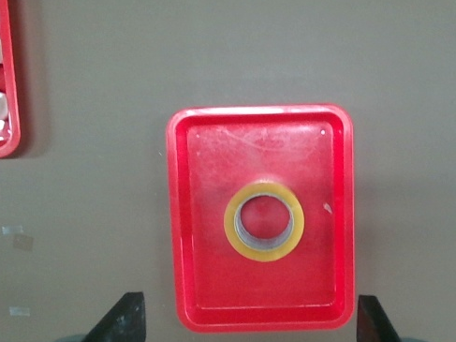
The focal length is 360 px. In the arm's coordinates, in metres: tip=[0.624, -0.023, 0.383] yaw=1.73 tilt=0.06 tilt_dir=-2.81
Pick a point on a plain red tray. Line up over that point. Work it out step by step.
Plain red tray: pixel (223, 149)
Where the gripper would land: (271, 196)
Gap right in the image ≈ -0.071 m
Gap up in the image ≈ 0.072 m
Image right, in the arm's axes = (cos(yaw), sin(yaw)) = (cos(1.73), sin(1.73)) = (-0.159, 0.987)
Image up, in the arm's axes = (-sin(yaw), cos(yaw)) = (-0.987, -0.159)
Move = gap right × image right + gap up × image up = -0.071 × (-0.159, 0.987) + 0.072 × (-0.987, -0.159) = (-0.060, -0.082) m
Target = tip + move = (0.624, -0.023) + (-0.060, -0.082) = (0.564, -0.105) m
Length of the move = √((-0.060)² + (-0.082)²) = 0.102 m
Lined up before the move (within 0.02 m)? 0.102 ≥ 0.02, so no
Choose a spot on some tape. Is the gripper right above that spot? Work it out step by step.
Tape: pixel (260, 249)
Where the gripper would land: (271, 196)
Gap right in the image ≈ -0.016 m
Gap up in the image ≈ -0.069 m
Image right, in the arm's axes = (cos(yaw), sin(yaw)) = (cos(1.73), sin(1.73)) = (-0.159, 0.987)
Image up, in the arm's axes = (-sin(yaw), cos(yaw)) = (-0.987, -0.159)
Move = gap right × image right + gap up × image up = -0.016 × (-0.159, 0.987) + (-0.069) × (-0.987, -0.159) = (0.071, -0.005) m
Target = tip + move = (0.624, -0.023) + (0.071, -0.005) = (0.695, -0.028) m
Length of the move = √(0.071² + (-0.005)²) = 0.071 m
Lined up (within 0.02 m)? 0.071 ≥ 0.02, so no
